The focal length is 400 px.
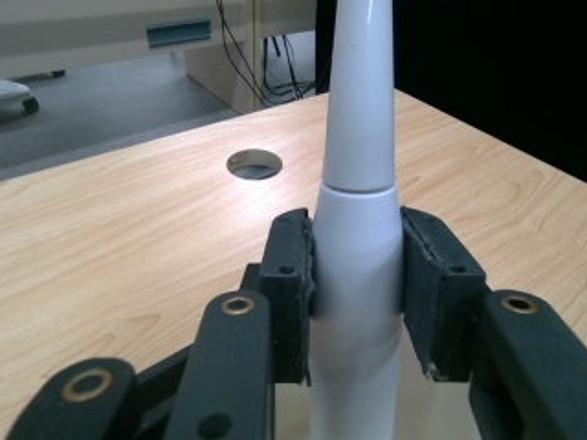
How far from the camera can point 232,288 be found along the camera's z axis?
0.828ft

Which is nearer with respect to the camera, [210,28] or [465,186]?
[465,186]

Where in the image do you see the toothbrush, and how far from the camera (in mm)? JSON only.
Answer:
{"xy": [358, 228], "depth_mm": 89}

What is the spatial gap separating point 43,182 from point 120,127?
1308 mm

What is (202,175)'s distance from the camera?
13.43 inches

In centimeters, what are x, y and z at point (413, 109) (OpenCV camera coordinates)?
(14.1, -13.0, 46.1)

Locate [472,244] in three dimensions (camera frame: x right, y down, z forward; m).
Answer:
(0.135, 0.019, 0.294)

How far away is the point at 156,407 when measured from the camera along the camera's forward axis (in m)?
0.065

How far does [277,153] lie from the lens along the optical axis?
0.374m

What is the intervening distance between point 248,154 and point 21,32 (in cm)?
103.7

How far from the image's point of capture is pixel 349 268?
0.090 meters

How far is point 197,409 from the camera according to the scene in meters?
0.050

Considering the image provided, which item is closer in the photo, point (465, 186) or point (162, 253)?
point (162, 253)

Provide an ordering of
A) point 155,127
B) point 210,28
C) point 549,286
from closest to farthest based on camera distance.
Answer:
1. point 549,286
2. point 210,28
3. point 155,127

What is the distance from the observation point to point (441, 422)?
0.641ft

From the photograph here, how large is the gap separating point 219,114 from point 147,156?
1329 mm

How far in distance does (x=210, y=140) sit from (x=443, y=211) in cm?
22.2

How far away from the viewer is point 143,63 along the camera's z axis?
6.466 ft
